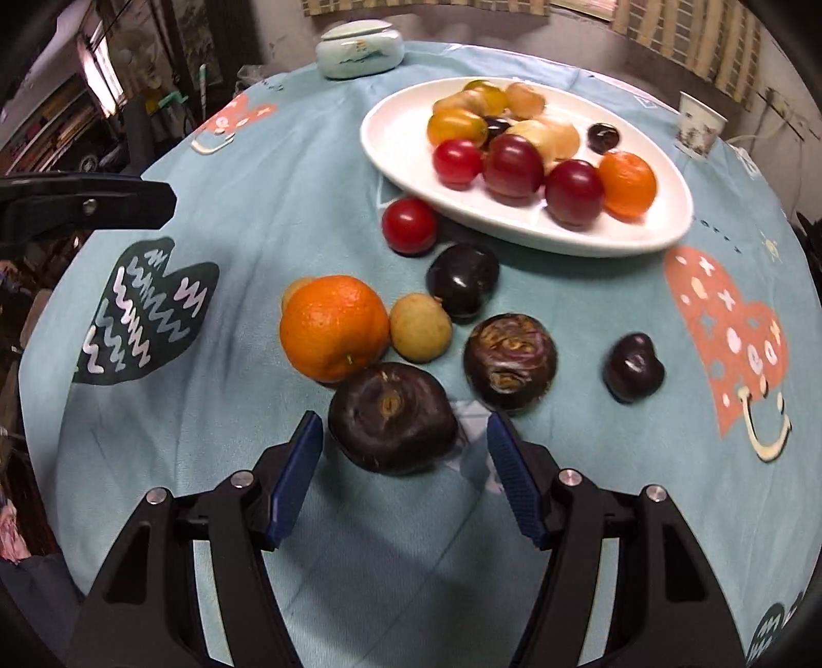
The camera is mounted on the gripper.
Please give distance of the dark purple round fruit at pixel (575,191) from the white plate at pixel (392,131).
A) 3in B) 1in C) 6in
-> C
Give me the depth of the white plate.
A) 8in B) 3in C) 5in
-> A
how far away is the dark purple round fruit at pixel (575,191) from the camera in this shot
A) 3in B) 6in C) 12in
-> B
